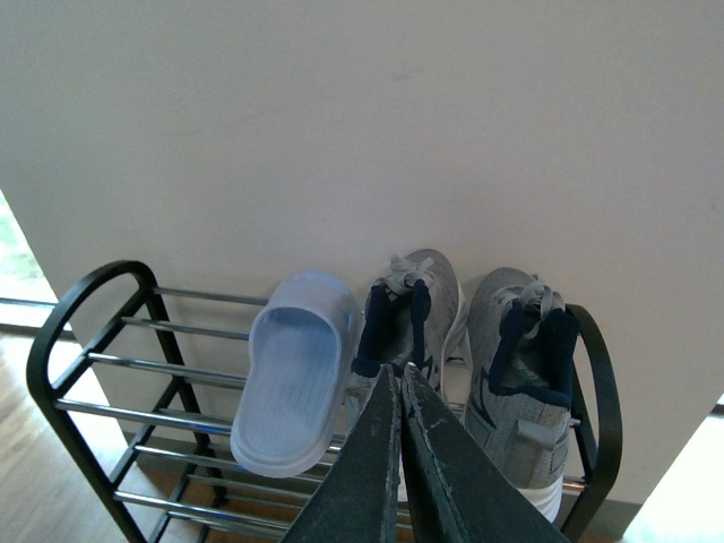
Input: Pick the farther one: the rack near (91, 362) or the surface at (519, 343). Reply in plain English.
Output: Seen from the camera, of the rack near (91, 362) and the surface at (519, 343) the further one is the rack near (91, 362).
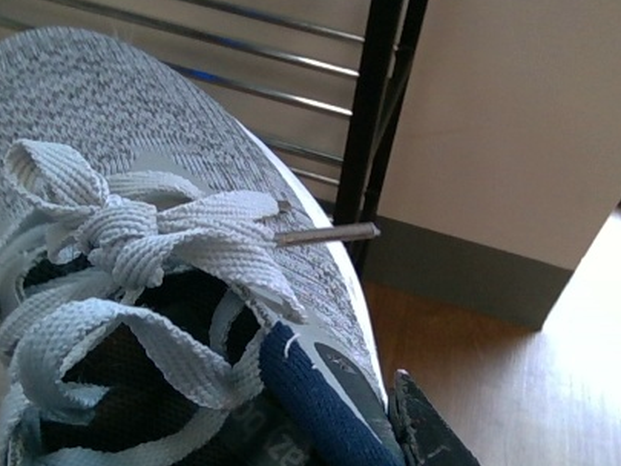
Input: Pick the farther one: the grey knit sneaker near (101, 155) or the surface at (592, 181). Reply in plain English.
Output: Seen from the camera, of the grey knit sneaker near (101, 155) and the surface at (592, 181) the further one is the surface at (592, 181).
